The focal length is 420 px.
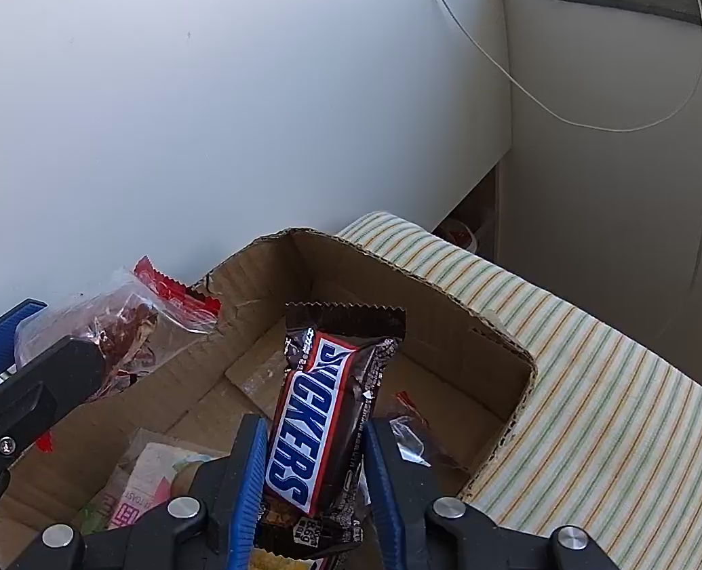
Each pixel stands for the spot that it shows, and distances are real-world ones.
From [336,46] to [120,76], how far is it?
16.1 cm

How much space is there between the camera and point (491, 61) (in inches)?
17.20

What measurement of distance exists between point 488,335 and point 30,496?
263 millimetres

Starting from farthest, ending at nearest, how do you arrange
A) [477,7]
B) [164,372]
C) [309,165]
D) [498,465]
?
[477,7], [309,165], [164,372], [498,465]

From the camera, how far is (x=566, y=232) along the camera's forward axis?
581mm

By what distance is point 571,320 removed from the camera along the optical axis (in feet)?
0.739

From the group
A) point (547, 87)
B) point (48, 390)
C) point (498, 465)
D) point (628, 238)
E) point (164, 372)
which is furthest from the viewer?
point (628, 238)

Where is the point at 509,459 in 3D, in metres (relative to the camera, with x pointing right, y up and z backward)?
(0.080, -0.084, -0.184)

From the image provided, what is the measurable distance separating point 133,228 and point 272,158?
108 mm

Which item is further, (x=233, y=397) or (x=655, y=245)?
(x=655, y=245)

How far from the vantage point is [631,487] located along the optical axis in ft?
0.508

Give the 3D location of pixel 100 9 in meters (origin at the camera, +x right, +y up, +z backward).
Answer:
(-0.122, 0.147, -0.150)

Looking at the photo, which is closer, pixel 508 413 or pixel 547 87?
pixel 508 413

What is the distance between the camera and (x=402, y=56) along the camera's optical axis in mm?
329

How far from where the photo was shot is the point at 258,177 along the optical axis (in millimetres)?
278

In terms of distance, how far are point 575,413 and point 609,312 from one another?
507mm

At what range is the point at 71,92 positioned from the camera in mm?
161

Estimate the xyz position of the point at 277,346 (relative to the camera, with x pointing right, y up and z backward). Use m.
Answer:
(-0.045, -0.037, -0.250)

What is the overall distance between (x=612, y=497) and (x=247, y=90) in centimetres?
30.9

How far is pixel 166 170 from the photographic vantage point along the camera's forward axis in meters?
0.223

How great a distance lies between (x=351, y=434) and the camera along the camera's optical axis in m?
0.110

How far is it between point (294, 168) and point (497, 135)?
350mm
